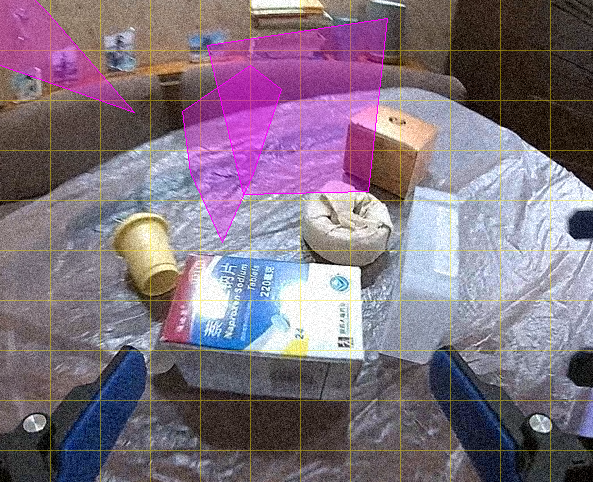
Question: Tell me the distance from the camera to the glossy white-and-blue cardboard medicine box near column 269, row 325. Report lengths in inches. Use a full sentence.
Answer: In this image, the depth of the glossy white-and-blue cardboard medicine box near column 269, row 325 is roughly 4.9 in.

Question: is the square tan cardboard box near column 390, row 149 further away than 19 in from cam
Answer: No

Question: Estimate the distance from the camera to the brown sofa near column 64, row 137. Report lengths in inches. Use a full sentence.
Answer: In this image, the depth of the brown sofa near column 64, row 137 is roughly 36.8 in.

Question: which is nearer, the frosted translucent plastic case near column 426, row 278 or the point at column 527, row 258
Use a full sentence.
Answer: In this photo, of the frosted translucent plastic case near column 426, row 278 and the point at column 527, row 258, the one closer to the camera is the frosted translucent plastic case near column 426, row 278.

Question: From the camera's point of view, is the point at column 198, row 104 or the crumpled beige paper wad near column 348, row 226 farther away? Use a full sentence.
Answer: As for the crumpled beige paper wad near column 348, row 226 and the point at column 198, row 104, the farther away is the point at column 198, row 104.

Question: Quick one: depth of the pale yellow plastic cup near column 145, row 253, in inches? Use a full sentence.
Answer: The depth of the pale yellow plastic cup near column 145, row 253 is 6.9 in.

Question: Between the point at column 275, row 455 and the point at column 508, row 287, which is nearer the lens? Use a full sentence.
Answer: Of the point at column 508, row 287 and the point at column 275, row 455, the one in front from the camera's view is the point at column 275, row 455.

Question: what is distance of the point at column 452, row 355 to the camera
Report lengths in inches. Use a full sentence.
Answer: Measured from the camera, the point at column 452, row 355 is 3.8 in away.

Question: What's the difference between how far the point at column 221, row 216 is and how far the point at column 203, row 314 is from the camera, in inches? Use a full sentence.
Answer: The difference in camera distance, the point at column 221, row 216 minus the point at column 203, row 314, is 4.3 in.

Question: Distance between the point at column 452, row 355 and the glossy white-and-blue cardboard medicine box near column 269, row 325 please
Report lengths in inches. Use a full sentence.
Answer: The real-world distance between the point at column 452, row 355 and the glossy white-and-blue cardboard medicine box near column 269, row 325 is approximately 2.6 in.

